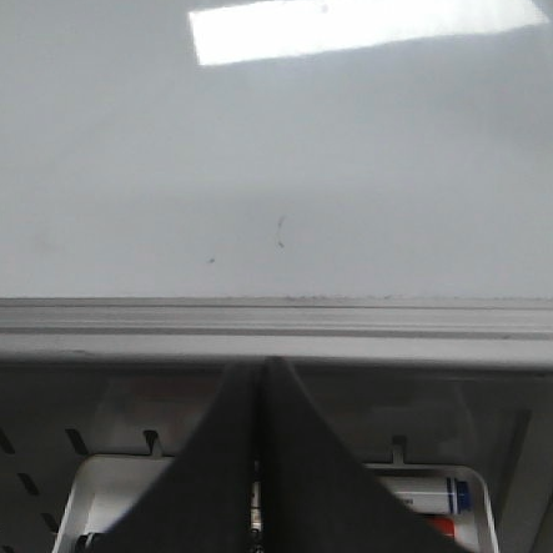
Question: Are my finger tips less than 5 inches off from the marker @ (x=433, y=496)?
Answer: no

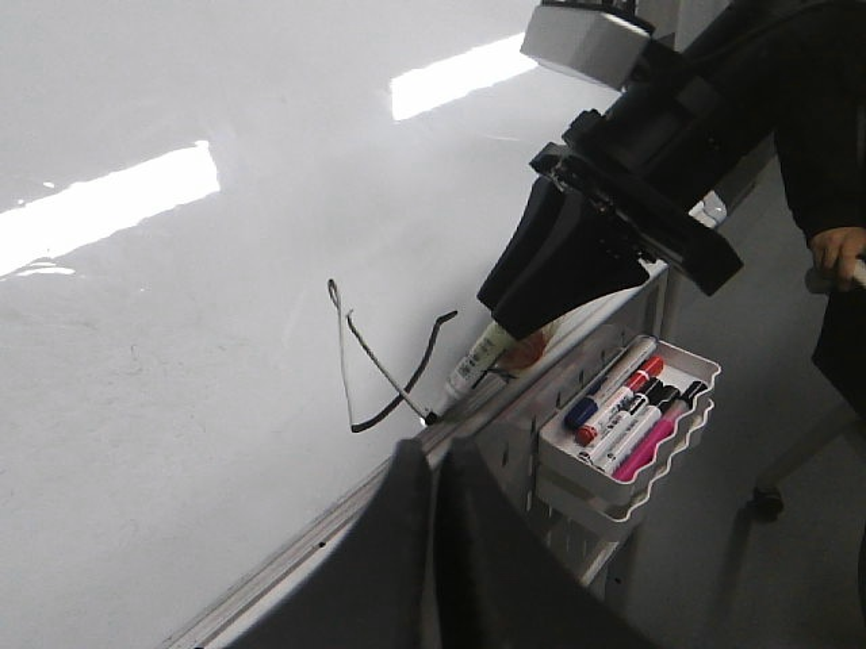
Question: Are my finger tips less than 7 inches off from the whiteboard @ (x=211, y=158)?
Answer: no

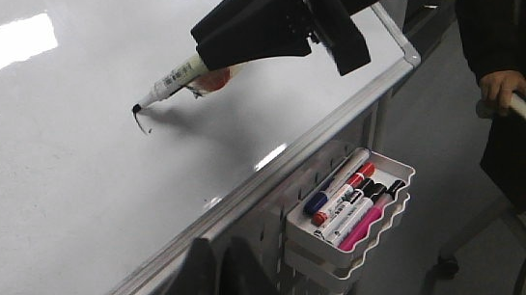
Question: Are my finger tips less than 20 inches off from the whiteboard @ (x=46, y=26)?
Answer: yes

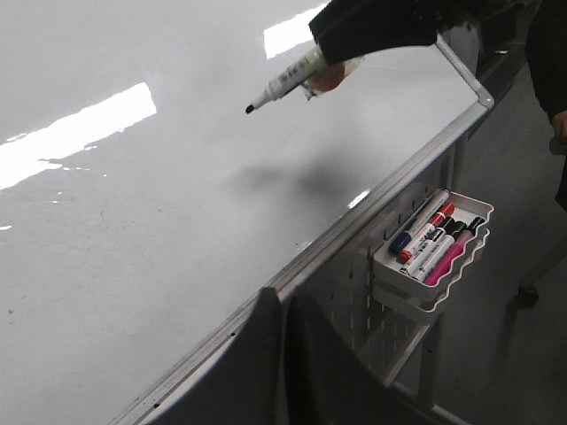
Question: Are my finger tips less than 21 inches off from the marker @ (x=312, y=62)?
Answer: yes

